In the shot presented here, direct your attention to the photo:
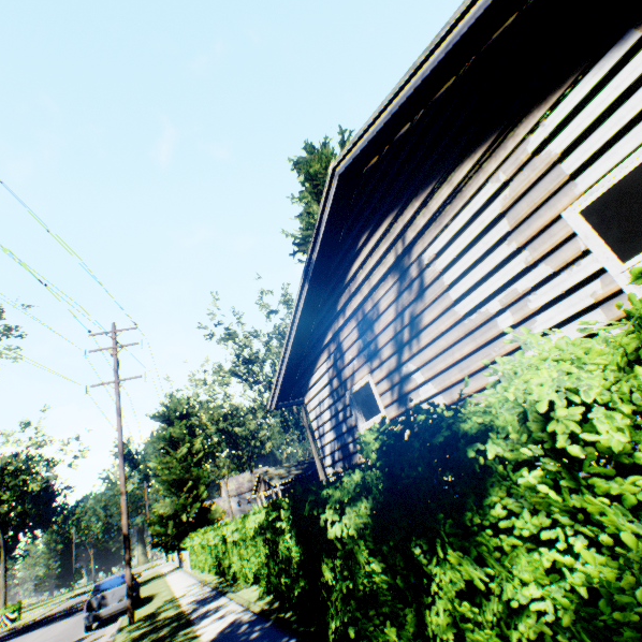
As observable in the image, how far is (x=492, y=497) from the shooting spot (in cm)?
240

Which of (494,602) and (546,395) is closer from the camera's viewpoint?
(546,395)

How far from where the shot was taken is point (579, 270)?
334 cm

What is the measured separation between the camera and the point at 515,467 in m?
2.33

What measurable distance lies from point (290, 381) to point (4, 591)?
57.3 m

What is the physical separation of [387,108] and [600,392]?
452 centimetres

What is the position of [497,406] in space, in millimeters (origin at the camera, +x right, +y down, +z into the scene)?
(1276, 615, 2463)

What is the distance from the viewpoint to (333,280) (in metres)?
7.41

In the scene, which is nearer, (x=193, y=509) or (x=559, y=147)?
(x=559, y=147)

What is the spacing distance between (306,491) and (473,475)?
2947mm

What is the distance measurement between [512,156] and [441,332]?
2304 millimetres

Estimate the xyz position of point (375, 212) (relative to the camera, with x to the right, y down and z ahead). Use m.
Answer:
(0.95, -1.90, 6.01)

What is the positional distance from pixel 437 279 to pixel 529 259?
131 cm

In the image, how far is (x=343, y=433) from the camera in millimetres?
7520

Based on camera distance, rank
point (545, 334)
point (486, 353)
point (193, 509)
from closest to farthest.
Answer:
point (545, 334)
point (486, 353)
point (193, 509)

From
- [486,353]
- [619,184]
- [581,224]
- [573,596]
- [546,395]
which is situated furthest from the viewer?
[619,184]

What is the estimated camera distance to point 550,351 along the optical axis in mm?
2059

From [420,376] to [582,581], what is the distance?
11.6 feet

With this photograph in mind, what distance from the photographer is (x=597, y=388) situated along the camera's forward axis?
1.76 meters

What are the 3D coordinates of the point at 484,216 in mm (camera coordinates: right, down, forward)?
(2002, -1277, 4185)

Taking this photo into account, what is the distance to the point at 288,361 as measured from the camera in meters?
8.68

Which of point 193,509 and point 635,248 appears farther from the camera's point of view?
point 193,509

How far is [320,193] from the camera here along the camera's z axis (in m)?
18.6
